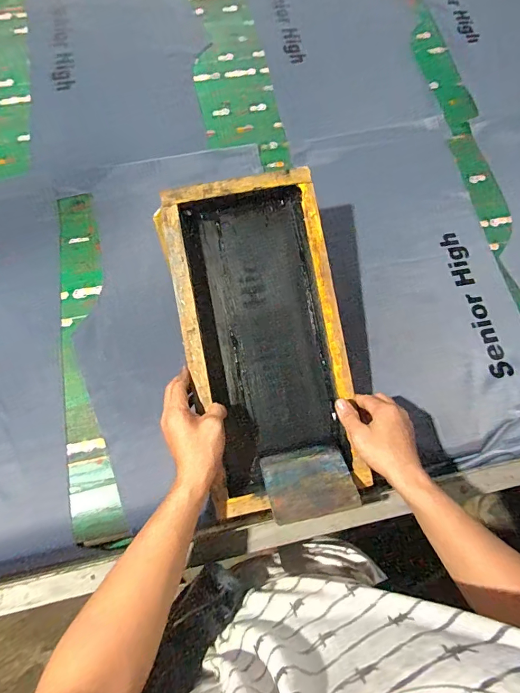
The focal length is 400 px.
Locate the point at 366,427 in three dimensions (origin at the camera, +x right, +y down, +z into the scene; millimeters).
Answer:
(127, 97, 483)

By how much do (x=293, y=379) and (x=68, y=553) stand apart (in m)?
0.395

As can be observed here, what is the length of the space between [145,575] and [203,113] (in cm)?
82.8

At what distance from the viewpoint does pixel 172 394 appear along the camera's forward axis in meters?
0.500

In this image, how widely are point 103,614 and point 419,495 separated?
1.112 feet

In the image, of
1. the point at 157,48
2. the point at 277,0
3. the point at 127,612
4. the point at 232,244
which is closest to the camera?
the point at 127,612

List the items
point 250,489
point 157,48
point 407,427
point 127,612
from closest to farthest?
point 127,612 < point 407,427 < point 250,489 < point 157,48

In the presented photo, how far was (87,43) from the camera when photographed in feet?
2.882

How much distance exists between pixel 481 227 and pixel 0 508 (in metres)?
0.917

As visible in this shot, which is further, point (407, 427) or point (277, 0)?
point (277, 0)

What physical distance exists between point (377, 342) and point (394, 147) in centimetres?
41.3

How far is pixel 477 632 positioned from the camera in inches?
12.00

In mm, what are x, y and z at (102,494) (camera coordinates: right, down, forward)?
(-227, 213, 580)

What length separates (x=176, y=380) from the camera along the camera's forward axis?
516 millimetres

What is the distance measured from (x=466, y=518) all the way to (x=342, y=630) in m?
0.181

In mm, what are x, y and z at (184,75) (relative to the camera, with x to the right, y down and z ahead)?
(-162, -577, 859)

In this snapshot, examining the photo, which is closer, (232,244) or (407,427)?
(407,427)

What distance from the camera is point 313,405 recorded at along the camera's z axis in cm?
57.8

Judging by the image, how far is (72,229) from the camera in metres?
0.714

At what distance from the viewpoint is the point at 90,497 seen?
0.578 metres

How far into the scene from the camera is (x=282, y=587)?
1.566 ft

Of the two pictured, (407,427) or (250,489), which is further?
(250,489)

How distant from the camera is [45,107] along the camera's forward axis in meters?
0.826
